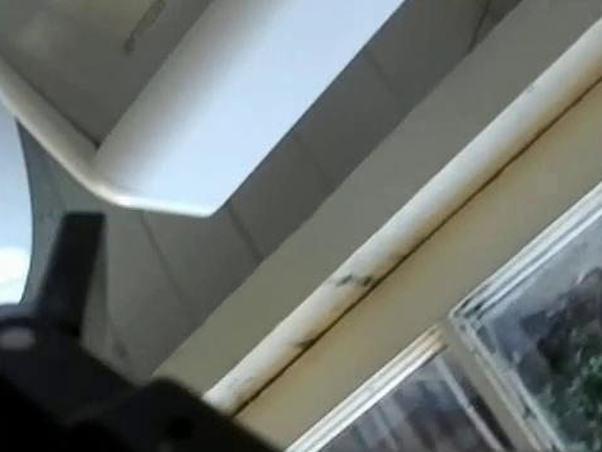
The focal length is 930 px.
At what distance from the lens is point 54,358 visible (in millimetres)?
110

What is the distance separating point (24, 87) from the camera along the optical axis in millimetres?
403

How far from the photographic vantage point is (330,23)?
14.16 inches

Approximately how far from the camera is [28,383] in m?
0.104

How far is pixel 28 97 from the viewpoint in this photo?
0.398 meters

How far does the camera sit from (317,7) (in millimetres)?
350

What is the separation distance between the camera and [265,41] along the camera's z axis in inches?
13.79
